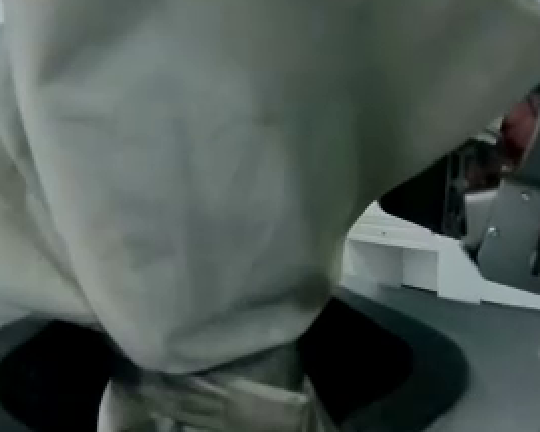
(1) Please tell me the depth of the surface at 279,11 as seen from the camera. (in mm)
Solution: Around 51 millimetres.
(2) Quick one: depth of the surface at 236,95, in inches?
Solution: Roughly 2.2 inches.
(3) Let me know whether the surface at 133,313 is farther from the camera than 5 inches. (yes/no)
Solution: no
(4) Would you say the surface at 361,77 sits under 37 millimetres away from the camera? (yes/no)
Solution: no
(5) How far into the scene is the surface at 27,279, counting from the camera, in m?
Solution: 0.061 metres or so.
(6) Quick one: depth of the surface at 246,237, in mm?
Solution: It's 70 millimetres away.
